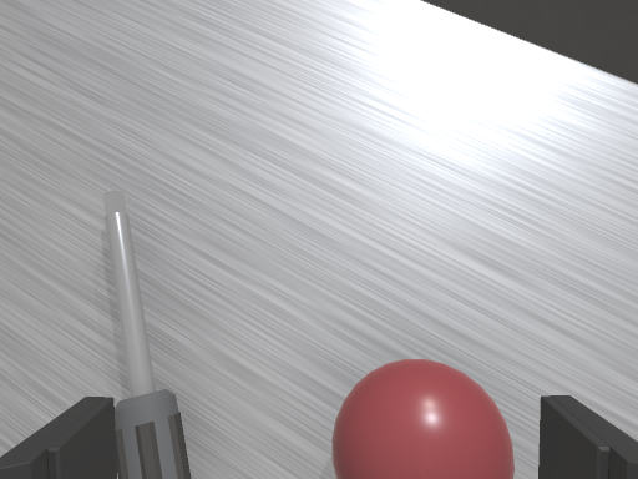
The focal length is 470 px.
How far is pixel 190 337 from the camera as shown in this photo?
199 millimetres

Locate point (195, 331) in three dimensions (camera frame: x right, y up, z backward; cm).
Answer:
(-5.3, -3.9, -19.9)

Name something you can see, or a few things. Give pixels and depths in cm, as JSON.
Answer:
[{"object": "ball", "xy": [420, 427], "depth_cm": 12.9}]

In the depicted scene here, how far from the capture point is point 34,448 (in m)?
0.084

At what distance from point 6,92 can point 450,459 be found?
25.9cm

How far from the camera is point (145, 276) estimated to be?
20.7 centimetres

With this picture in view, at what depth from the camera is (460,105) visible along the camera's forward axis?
0.202m

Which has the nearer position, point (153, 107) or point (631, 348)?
point (631, 348)

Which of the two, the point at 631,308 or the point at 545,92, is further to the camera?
the point at 545,92

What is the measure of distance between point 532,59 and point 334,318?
0.139 metres

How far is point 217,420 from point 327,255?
0.265 ft

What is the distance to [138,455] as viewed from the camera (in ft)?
0.552

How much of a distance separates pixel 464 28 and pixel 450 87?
1.15 inches

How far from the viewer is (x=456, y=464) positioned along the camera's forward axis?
0.410ft

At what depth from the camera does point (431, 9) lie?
8.36 inches

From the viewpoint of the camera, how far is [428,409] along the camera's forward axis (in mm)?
132

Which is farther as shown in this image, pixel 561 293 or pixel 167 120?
pixel 167 120

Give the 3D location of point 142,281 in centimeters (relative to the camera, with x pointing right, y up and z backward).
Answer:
(-7.8, -1.8, -20.7)
